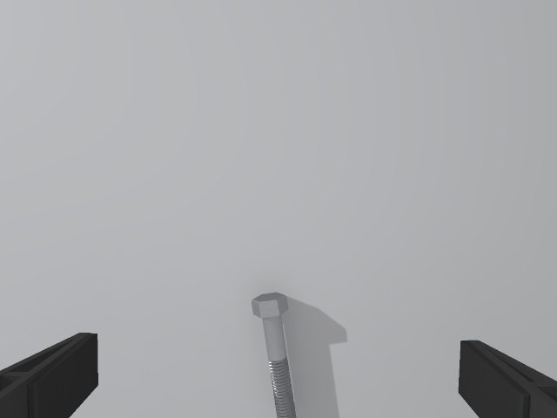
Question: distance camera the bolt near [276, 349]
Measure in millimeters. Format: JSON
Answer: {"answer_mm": 123}

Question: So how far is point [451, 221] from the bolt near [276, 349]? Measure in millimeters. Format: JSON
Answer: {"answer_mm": 66}

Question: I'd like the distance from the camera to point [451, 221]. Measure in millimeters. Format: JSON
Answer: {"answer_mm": 128}

